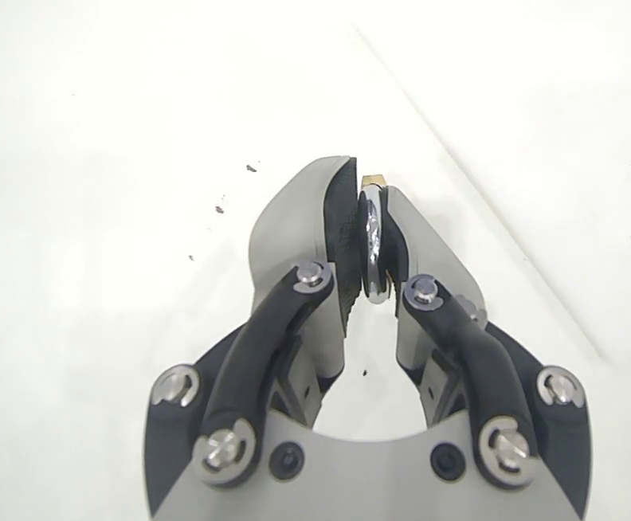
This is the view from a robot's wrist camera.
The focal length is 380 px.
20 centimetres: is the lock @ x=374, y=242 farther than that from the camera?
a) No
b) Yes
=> a
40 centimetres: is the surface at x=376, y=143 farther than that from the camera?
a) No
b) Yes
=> a
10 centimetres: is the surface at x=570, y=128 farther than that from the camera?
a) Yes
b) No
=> a
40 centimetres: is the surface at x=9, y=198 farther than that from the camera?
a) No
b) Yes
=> a
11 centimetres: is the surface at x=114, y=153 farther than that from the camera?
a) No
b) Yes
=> b
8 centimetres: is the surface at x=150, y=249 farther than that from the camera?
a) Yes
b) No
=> a
